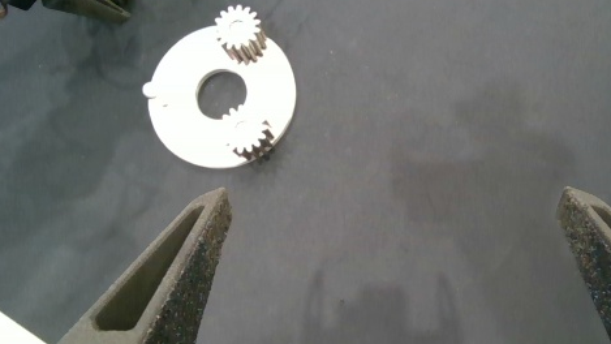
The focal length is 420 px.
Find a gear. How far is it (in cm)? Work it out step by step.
Position in the image: (240, 35)
Endpoints: (217, 38), (262, 31)
Apparent size = sqrt((262 - 217)**2 + (38 - 31)**2) = 46 px
Physical size ~ 4.0 cm
Distance = focal length * physical size / apparent size = 420 * 4.0 / 46 = 36.5 cm
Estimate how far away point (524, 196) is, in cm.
36.7
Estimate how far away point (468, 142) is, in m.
0.376
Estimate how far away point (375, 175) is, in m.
0.378
